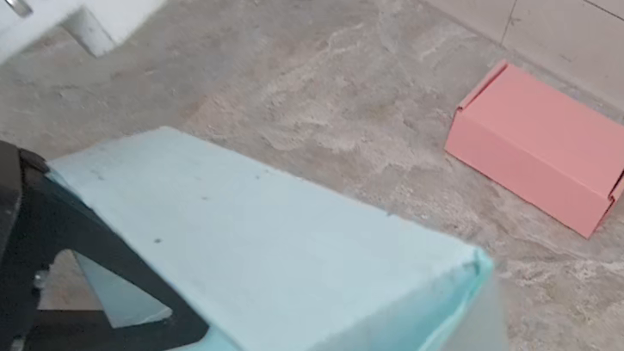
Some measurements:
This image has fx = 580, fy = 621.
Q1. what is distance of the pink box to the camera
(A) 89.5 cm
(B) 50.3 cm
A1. B

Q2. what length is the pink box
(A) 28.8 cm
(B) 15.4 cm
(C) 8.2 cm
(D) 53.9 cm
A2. B

